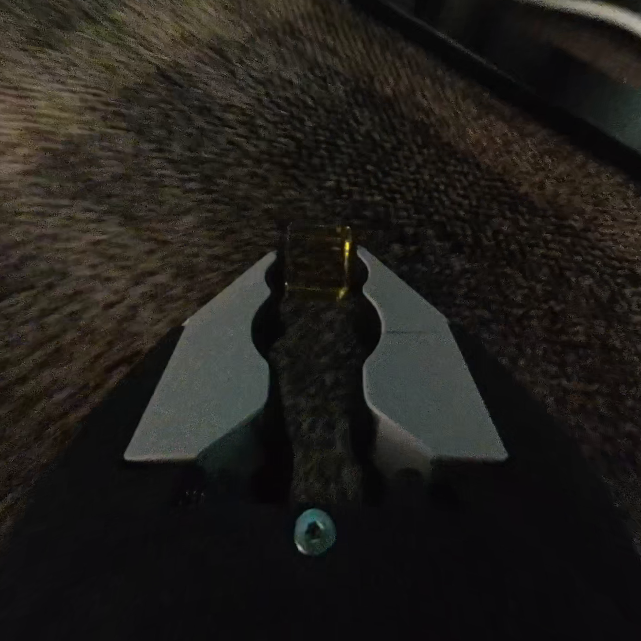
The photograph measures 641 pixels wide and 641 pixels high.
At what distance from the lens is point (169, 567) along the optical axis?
0.05 m

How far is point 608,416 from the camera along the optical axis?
0.574 ft

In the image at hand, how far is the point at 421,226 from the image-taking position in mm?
203

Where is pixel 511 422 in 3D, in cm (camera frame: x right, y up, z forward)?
(3.7, -1.9, 7.2)

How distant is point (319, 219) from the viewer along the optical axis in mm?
194

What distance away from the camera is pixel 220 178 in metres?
0.20

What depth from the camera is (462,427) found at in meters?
0.07

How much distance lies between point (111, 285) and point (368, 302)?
12.6cm

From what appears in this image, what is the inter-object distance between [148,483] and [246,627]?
1.09 inches

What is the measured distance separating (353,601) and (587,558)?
35mm

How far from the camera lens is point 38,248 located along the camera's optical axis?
0.538ft

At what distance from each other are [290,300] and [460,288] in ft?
0.30

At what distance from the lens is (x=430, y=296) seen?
186 mm

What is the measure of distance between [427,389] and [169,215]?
0.530ft

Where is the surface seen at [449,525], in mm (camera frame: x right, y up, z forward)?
(18, -29, 54)

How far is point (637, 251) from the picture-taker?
0.722 feet

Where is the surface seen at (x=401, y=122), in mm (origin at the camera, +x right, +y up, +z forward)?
(57, 140, 235)
